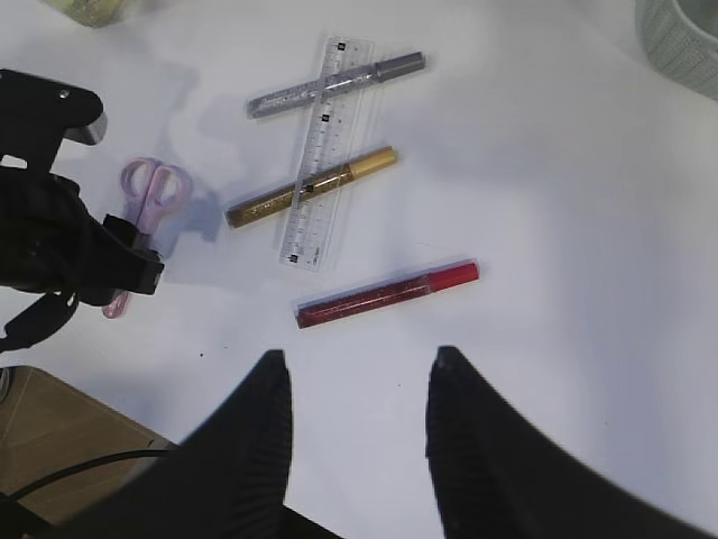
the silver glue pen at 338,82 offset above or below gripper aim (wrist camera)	up: 2 cm
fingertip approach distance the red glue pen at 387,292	23 cm
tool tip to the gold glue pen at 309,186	28 cm
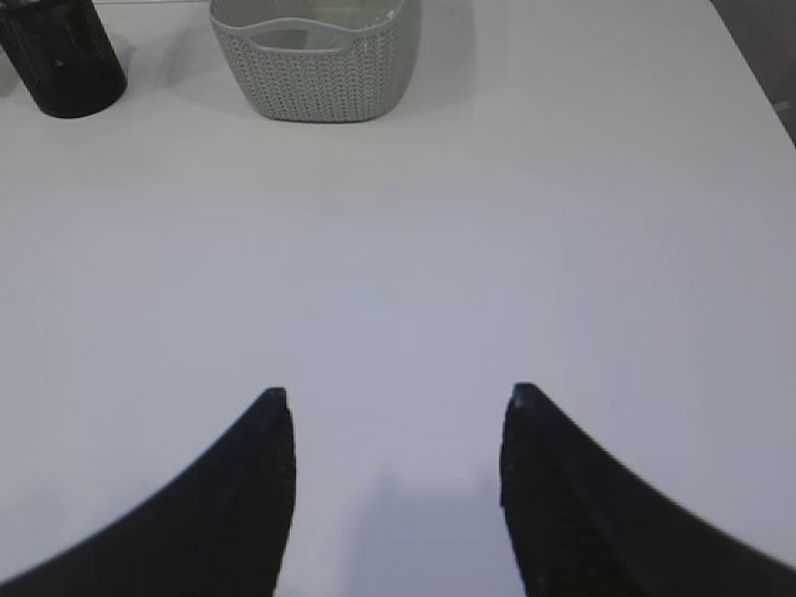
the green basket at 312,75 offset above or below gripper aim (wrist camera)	up: 2 cm
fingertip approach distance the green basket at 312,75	39 cm
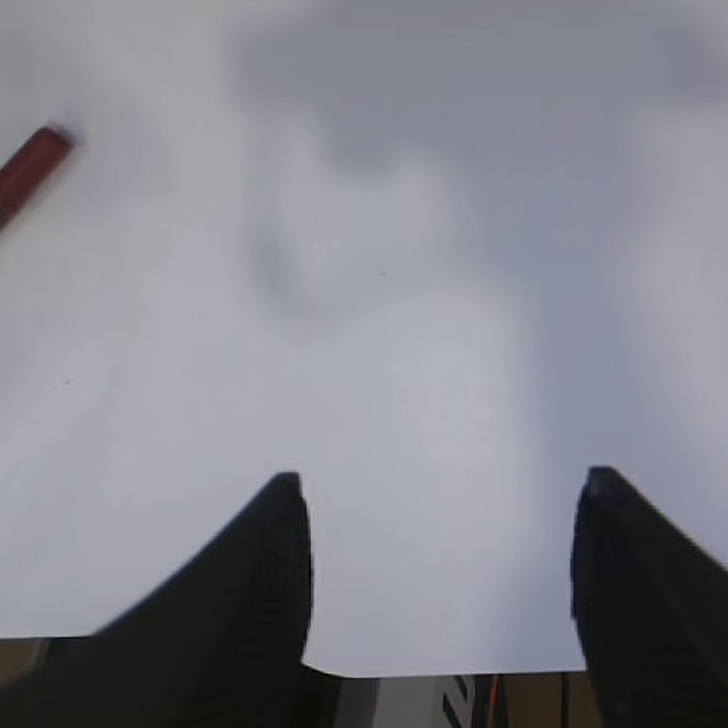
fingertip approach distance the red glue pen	17 cm
